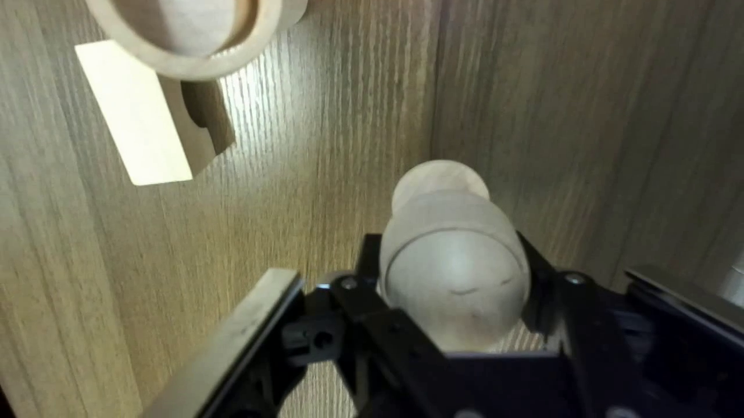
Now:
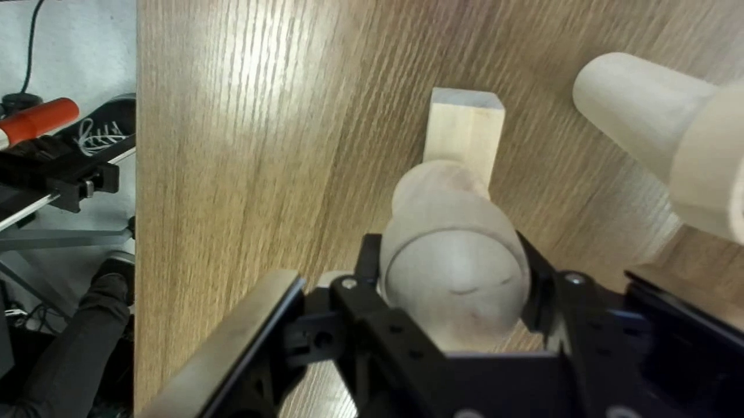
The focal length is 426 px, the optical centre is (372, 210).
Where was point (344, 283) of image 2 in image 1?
on the gripper
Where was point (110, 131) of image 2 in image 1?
hidden
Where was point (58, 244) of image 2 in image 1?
hidden
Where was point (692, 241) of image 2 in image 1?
[447, 132]
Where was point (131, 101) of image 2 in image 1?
hidden
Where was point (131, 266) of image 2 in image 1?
hidden
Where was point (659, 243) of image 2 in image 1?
[416, 143]
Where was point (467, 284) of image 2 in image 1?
moved
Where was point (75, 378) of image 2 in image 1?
out of view
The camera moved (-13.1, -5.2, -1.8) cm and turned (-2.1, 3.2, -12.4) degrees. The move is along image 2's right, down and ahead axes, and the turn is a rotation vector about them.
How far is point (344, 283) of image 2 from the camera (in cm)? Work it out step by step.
In image 1: it moves with the camera, so can't triangulate
Depth by eye ≈ 12.7 cm
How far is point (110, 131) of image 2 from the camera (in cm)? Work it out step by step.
In image 1: hidden, so can't triangulate
Depth by eye ≈ 92.5 cm
